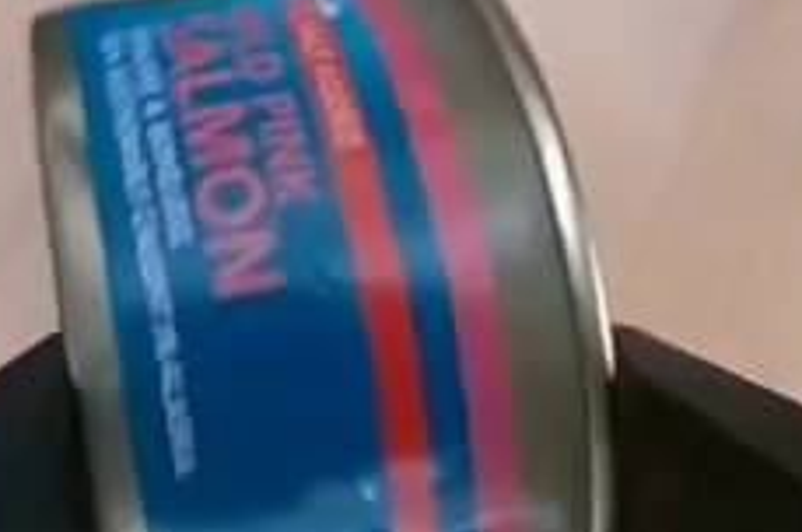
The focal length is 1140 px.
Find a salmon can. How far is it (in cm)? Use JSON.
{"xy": [320, 320], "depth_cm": 9.0}
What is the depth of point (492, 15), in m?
0.103
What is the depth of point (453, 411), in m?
0.089
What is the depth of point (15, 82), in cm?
18.8
